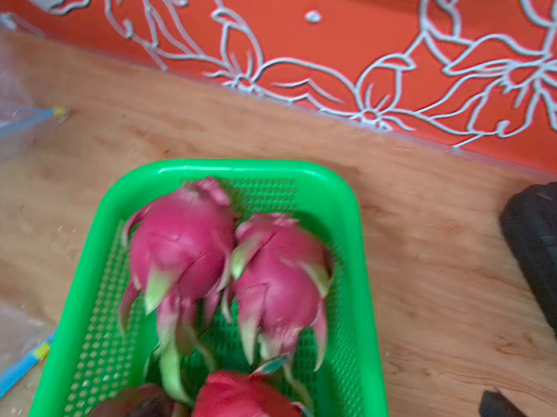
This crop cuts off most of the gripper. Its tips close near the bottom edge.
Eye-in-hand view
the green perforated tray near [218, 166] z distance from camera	38 cm.
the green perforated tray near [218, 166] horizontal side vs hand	Left.
